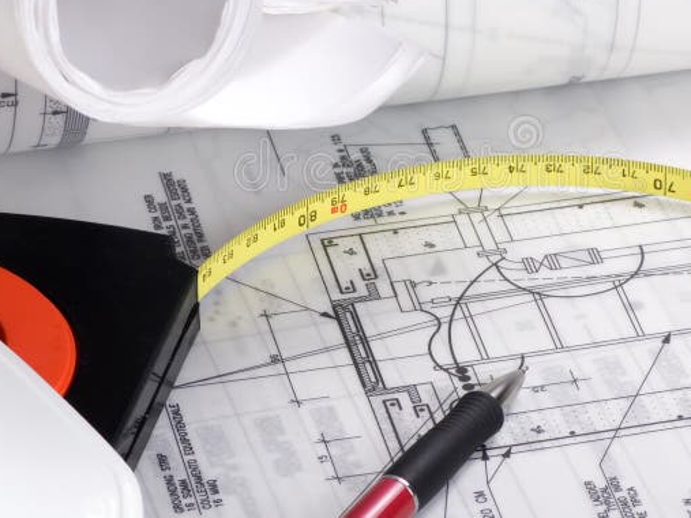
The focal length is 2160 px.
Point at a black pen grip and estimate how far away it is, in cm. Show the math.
Pixel: (449, 445)
Edge pixels: (409, 484), (496, 400)
Size in the image = sqrt((496 - 409)^2 + (484 - 400)^2) = 121 px
True size: about 2.8 cm
Distance from the camera = focal length * true size / size in the image = 2160 * 2.8 / 121 = 50.0 cm
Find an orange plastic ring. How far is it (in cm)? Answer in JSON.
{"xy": [7, 311], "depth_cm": 51.9}
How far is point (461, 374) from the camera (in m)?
0.539
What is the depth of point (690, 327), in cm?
55.5
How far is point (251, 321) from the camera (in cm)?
55.2
